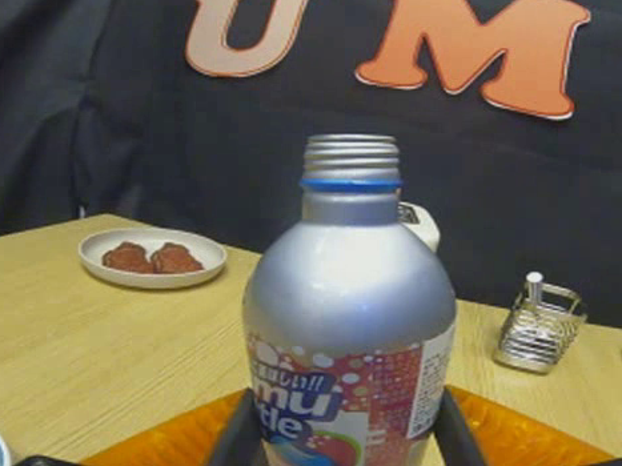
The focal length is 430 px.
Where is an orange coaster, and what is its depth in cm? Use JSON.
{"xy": [524, 442], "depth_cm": 10.0}
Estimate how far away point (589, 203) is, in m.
0.62
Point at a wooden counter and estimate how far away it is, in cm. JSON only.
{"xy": [4, 349], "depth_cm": 28.7}
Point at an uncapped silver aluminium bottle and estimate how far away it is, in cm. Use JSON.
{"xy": [348, 336], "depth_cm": 10.6}
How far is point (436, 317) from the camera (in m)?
0.12
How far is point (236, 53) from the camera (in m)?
0.77
